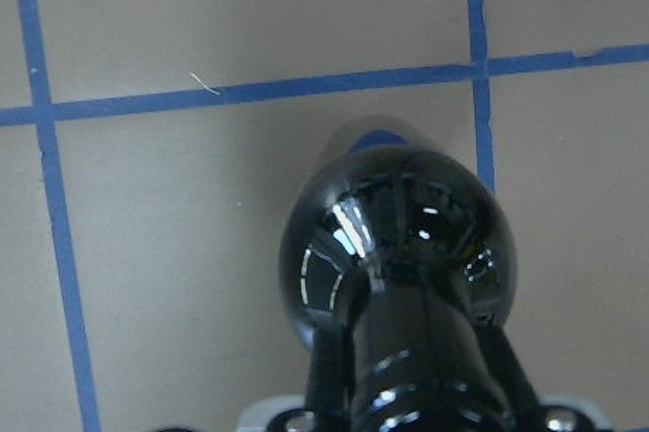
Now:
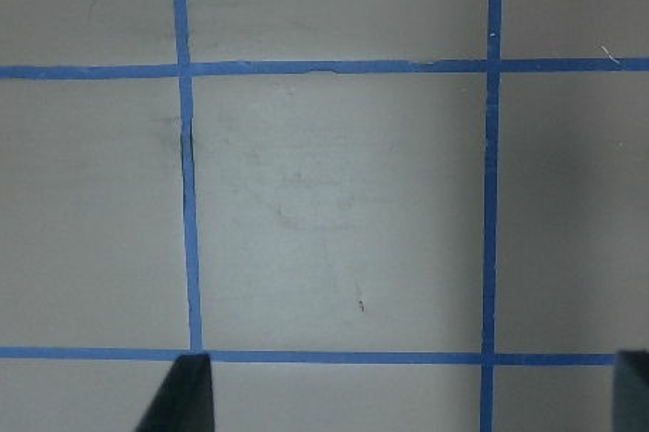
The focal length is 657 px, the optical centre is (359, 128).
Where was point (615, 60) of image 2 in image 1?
[213, 90]
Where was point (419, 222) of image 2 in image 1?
out of view
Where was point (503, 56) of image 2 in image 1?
[55, 98]
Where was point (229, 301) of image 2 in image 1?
out of view
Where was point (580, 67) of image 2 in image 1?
[166, 105]
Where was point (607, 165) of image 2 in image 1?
[224, 233]
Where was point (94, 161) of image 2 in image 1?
out of view
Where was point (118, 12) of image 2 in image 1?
out of view
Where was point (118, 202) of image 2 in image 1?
out of view
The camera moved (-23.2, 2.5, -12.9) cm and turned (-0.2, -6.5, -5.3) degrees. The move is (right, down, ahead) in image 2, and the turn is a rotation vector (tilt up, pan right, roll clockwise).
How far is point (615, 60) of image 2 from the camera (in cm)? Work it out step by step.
Match in image 1: (213, 90)
Lens distortion: small
Without the rotation = (213, 90) rotated by (0.2, 6.5, 5.3) degrees = (294, 79)
Disparity in x = 294 - 615 = -321 px
Pixels from centre = 294 - 359 = -65 px
Depth = (focal length · move right - pixels from centre · move ahead) / disparity = (657 · (-23.2) - (-65) · (-12.9)) / (-321) = (-15242.4 - 838.5) / (-321) = -16080.9 / (-321) = 50.1 cm
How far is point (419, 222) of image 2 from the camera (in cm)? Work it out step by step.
Match in image 1: out of view, so can't triangulate
Depth by eye ≈ 52.4 cm
